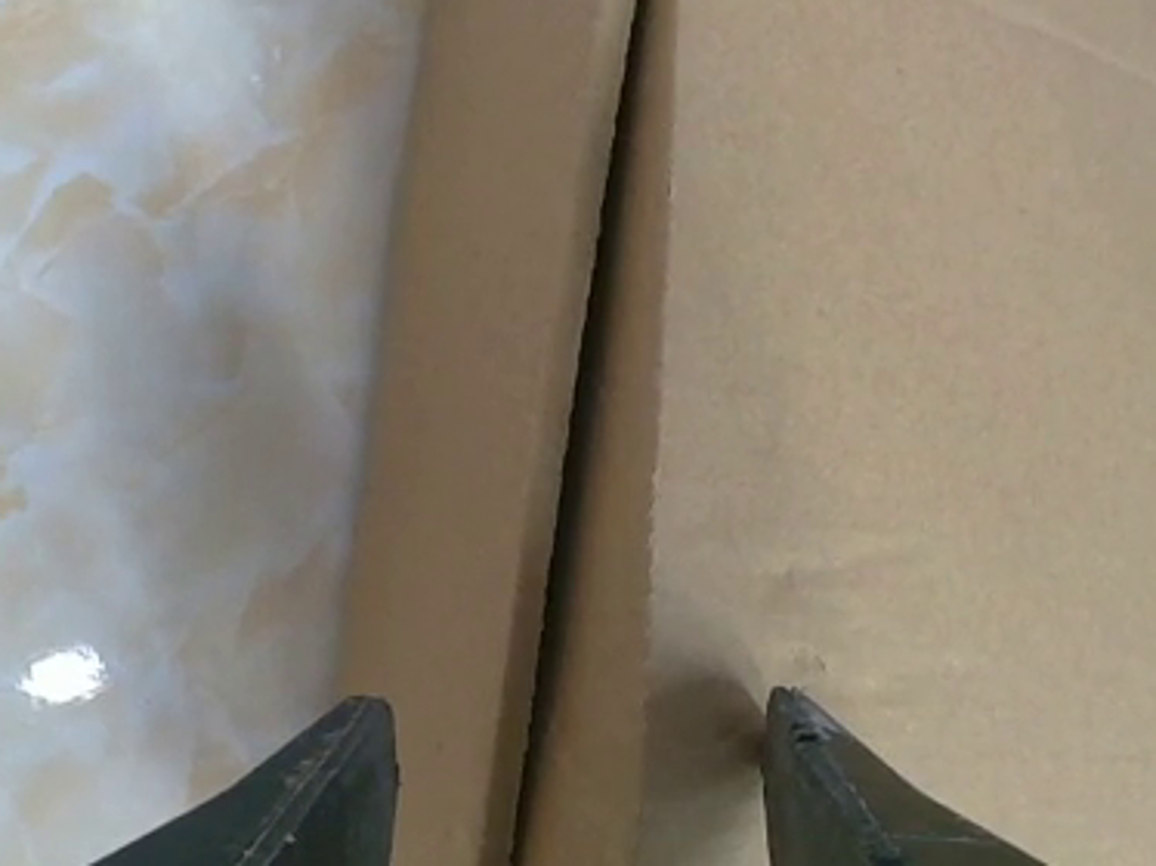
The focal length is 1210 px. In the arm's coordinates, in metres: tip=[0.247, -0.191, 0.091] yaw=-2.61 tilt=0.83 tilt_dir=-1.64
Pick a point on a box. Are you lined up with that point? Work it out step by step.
Box: pixel (1061, 369)
Going straight down, the gripper lands at: (573, 726)
Error right in the image: about 0.087 m
Error up in the image: about 0.041 m
Image right, in the arm's axes = (cos(yaw), sin(yaw)) = (cos(-2.61), sin(-2.61)) = (-0.862, -0.507)
Image up, in the arm's axes = (-sin(yaw), cos(yaw)) = (0.507, -0.862)
Move = error right * image right + error up * image up = 0.087 * (-0.862, -0.507) + 0.041 * (0.507, -0.862) = (-0.054, -0.079) m
New position = tip + move = (0.247, -0.191) + (-0.054, -0.079) = (0.193, -0.270) m
Distance to move = sqrt((-0.054)^2 + (-0.079)^2) = 0.096 m
Lined up (within 0.02 m)? 0.096 >= 0.02, so no
